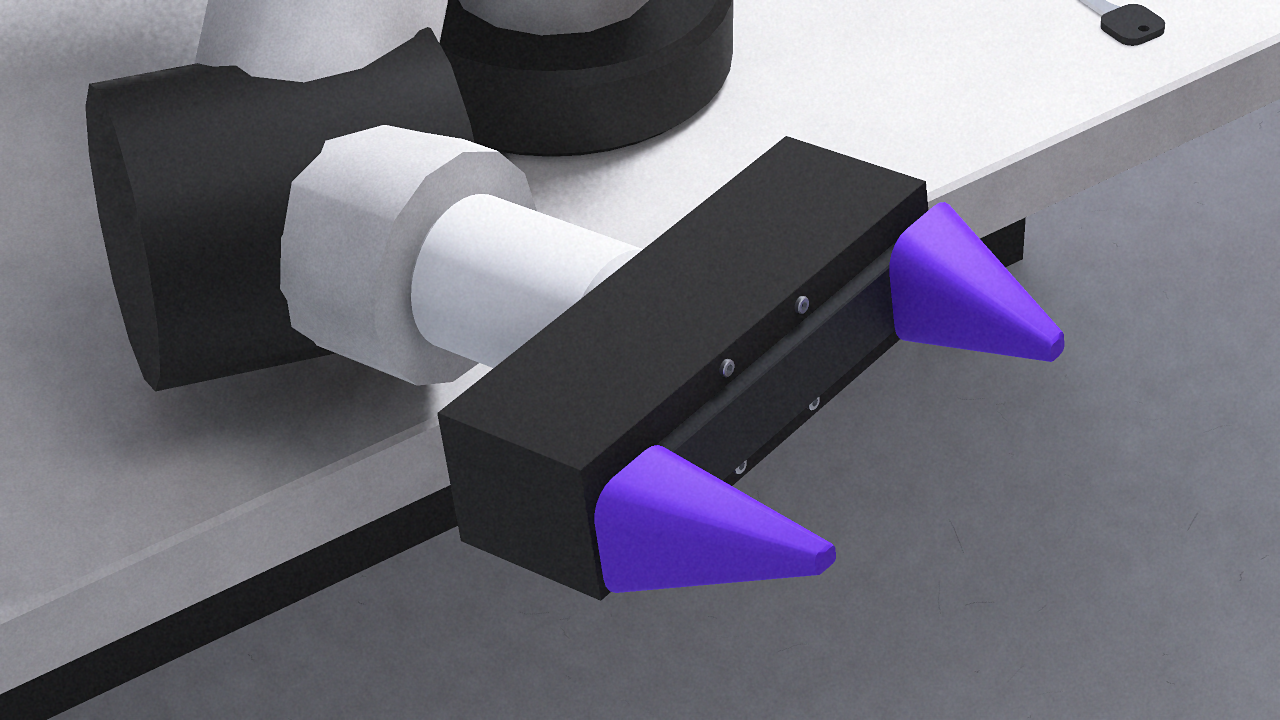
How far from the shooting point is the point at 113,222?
1.148m

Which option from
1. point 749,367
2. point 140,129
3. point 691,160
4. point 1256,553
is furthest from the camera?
point 1256,553

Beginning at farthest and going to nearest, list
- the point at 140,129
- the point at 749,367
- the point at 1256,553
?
the point at 1256,553 > the point at 140,129 > the point at 749,367

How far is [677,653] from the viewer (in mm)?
2233

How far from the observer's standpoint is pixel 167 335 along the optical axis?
1104 millimetres

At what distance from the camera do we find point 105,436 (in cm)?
116.6

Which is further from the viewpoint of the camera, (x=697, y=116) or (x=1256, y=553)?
(x=1256, y=553)

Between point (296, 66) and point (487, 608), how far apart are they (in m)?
1.170

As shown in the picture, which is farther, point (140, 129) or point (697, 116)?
point (697, 116)

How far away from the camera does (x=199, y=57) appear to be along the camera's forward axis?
114.3cm

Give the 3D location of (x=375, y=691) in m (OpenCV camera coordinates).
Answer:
(-0.155, 0.194, 2.209)

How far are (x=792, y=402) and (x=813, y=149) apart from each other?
0.091m

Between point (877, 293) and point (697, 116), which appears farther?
point (697, 116)

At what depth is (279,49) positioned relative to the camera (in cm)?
112.1

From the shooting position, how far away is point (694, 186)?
126.8cm

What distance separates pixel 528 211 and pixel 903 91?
25.8 centimetres

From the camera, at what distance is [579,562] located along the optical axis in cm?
100.7

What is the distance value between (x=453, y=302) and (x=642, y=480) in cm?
11.8

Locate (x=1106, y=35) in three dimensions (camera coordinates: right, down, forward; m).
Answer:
(0.166, -0.115, 1.339)

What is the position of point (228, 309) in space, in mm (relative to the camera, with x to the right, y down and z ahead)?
(-121, -15, 1105)

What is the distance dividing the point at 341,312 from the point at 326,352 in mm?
54

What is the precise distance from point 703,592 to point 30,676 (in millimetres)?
1177

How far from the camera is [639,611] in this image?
226.2 cm
